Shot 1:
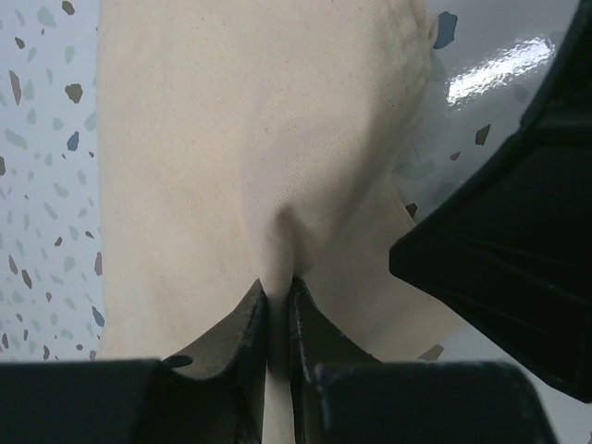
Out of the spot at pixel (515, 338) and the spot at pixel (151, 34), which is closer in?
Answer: The spot at pixel (515, 338).
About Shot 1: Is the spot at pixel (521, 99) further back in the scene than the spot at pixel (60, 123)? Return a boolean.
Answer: False
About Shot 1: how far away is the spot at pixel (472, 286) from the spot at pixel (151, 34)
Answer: 231 mm.
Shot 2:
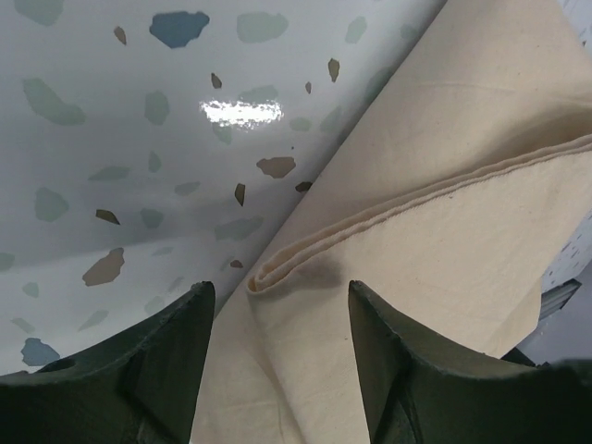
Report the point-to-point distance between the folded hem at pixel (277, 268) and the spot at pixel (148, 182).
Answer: 62 mm.
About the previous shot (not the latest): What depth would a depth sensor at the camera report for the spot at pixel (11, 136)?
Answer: 320 mm.
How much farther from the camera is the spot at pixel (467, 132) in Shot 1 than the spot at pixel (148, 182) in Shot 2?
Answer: 28 mm.
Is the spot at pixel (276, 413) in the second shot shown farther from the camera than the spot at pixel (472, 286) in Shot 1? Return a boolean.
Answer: True
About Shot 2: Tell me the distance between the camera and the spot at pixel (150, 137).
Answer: 135 mm.
